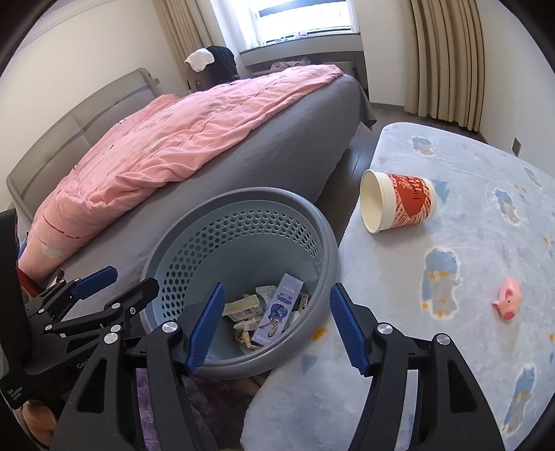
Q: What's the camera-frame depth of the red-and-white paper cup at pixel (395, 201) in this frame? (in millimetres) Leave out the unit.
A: 191
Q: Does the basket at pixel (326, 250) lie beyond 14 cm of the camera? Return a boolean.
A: true
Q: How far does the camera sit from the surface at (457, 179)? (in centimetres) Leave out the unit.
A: 25.9
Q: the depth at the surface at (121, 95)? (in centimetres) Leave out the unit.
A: 135.0
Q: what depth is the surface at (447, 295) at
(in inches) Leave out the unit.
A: 6.4
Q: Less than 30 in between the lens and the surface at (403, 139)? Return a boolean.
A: true
